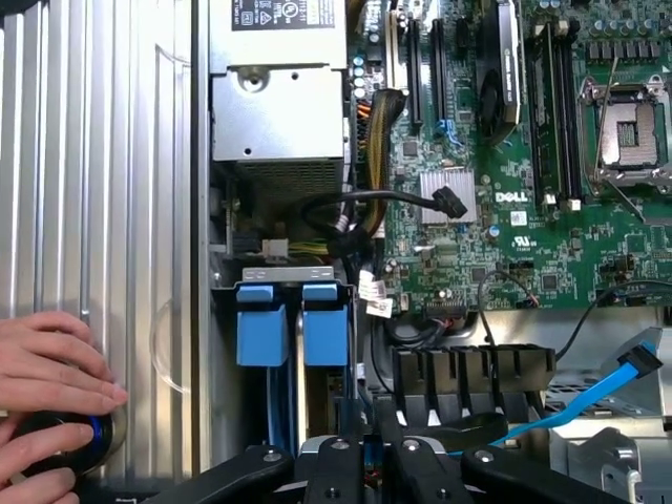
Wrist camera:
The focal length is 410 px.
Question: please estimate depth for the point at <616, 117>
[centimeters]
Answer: 34.3 centimeters

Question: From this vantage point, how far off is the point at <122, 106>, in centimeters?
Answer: 37.4 centimeters

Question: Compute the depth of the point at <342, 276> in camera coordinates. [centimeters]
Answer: 33.0 centimeters

